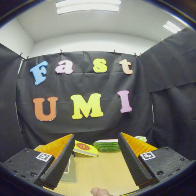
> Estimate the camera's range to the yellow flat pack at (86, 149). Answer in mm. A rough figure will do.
Around 624 mm
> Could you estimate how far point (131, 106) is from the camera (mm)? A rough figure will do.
Around 1028 mm
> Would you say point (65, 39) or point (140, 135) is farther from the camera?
Point (65, 39)
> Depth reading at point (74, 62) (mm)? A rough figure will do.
Around 1035 mm
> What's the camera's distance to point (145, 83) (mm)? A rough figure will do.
Around 1101 mm
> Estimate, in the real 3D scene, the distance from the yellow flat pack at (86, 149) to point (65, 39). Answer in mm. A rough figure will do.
Around 1879 mm
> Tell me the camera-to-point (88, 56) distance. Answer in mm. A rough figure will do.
Around 1078 mm
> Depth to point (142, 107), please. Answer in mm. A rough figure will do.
Around 1034 mm
